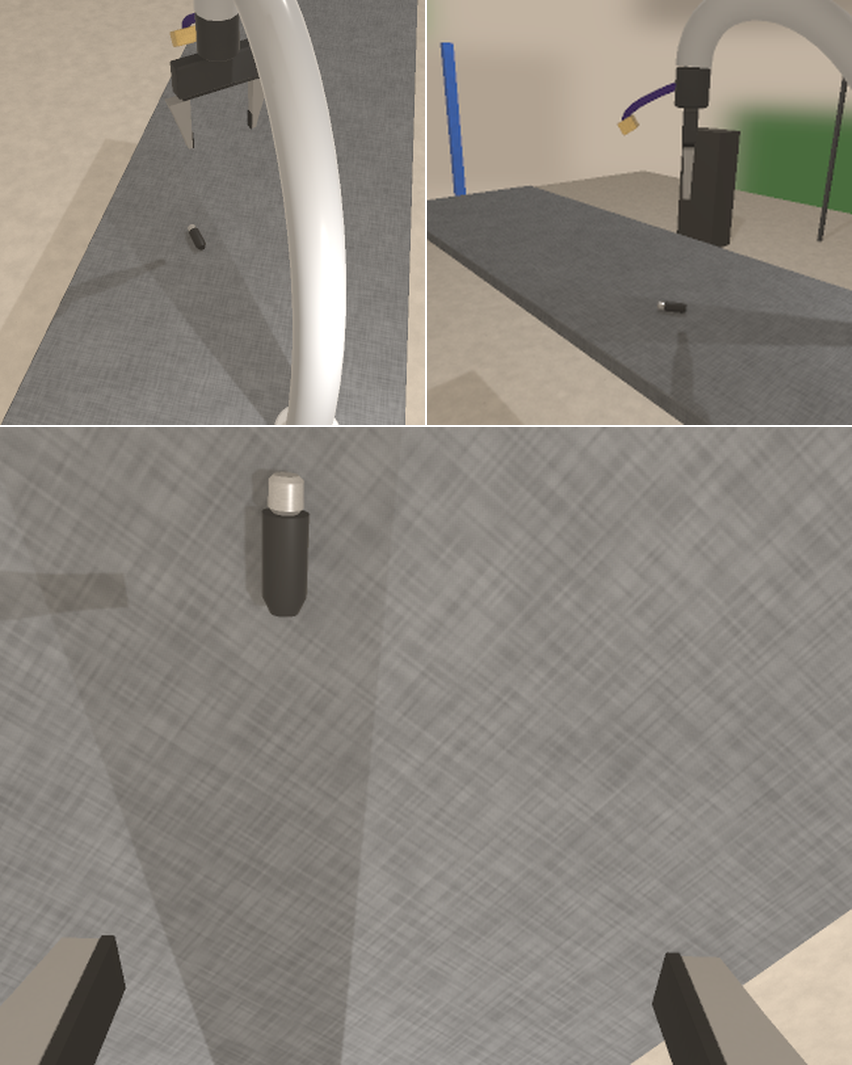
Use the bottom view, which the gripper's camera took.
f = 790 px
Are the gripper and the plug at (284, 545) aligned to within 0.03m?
No

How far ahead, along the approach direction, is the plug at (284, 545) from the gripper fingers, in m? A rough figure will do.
0.21m

